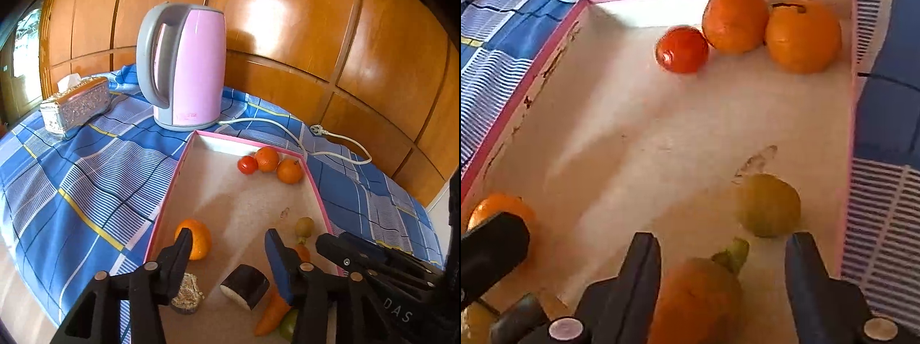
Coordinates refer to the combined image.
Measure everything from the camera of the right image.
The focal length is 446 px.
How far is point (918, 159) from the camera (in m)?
0.188
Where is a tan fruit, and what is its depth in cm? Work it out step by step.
Location: (768, 204)
Edge pixels: (737, 205), (801, 205)
Size in the image = 801 - 737 = 64 px
Actual size ~ 2.5 cm
Distance from the camera = focal length * actual size / size in the image = 446 * 2.5 / 64 = 17.4 cm
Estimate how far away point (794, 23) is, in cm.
21.6
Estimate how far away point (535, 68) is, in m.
0.257
